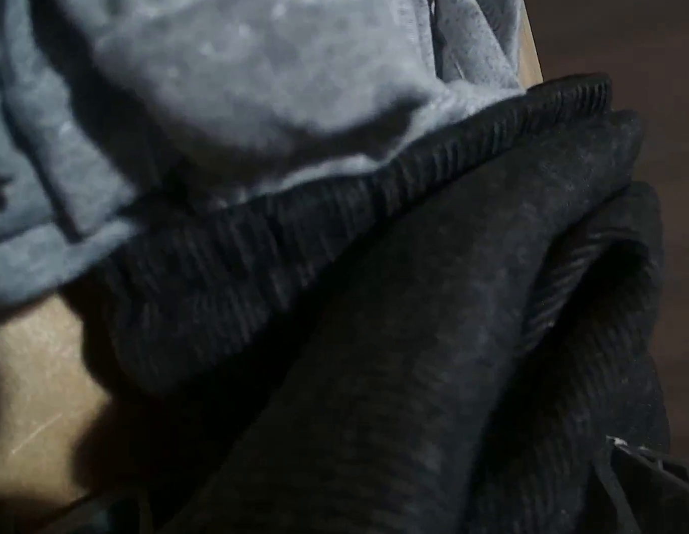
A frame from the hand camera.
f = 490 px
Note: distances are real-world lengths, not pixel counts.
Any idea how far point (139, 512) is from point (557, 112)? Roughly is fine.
11 cm

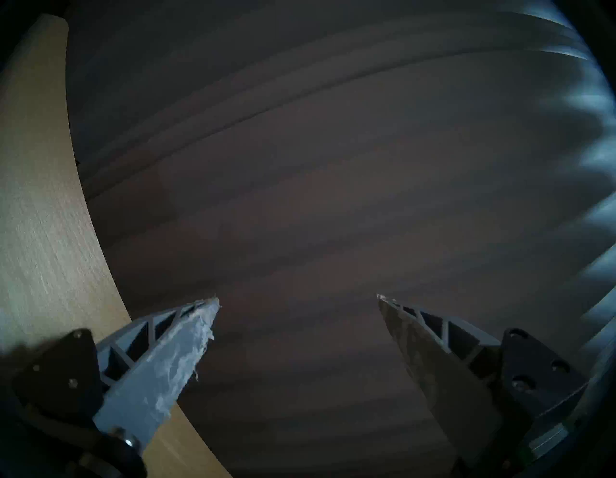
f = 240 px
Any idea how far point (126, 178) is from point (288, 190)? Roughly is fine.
58 cm

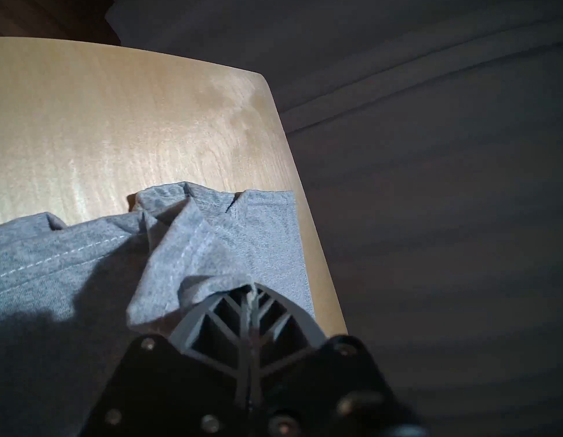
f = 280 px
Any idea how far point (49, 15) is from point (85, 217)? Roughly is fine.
117 cm

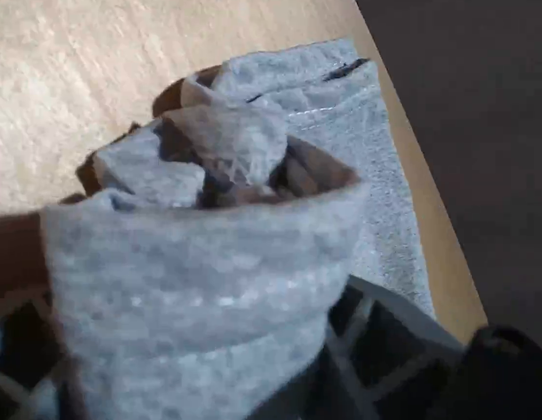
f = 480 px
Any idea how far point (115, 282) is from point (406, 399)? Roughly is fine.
5 cm

